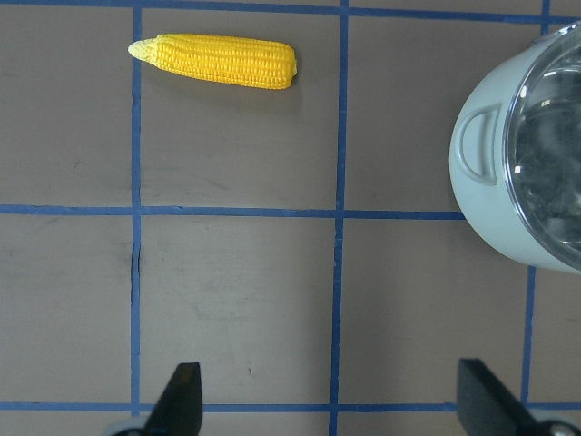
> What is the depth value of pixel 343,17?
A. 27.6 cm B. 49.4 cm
B.
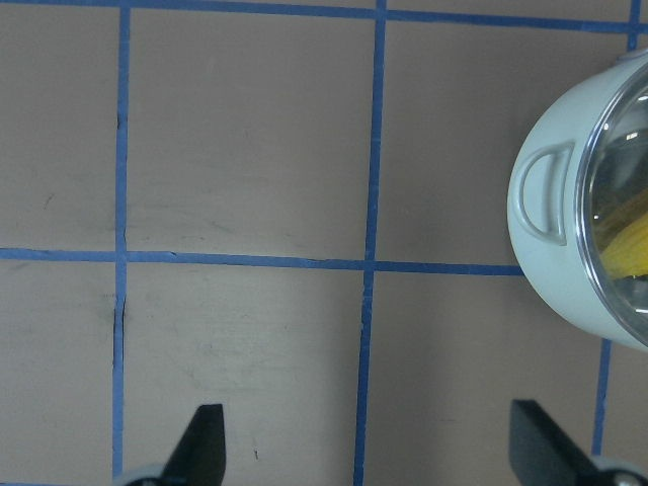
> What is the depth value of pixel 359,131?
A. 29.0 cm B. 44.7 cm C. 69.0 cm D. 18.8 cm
B.
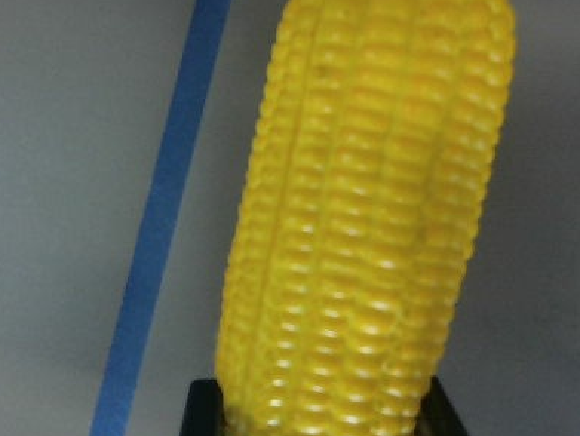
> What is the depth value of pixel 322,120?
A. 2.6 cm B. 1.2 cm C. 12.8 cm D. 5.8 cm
C.
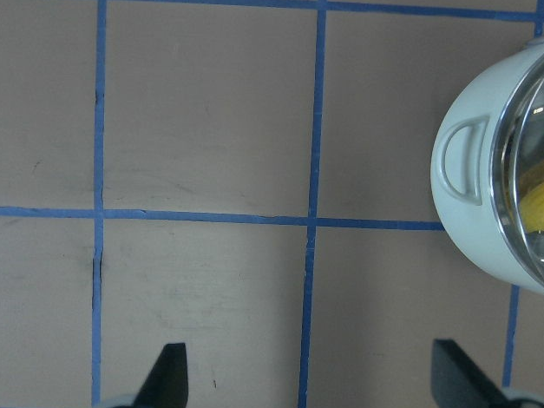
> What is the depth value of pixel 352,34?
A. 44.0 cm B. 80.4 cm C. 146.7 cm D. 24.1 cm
A.
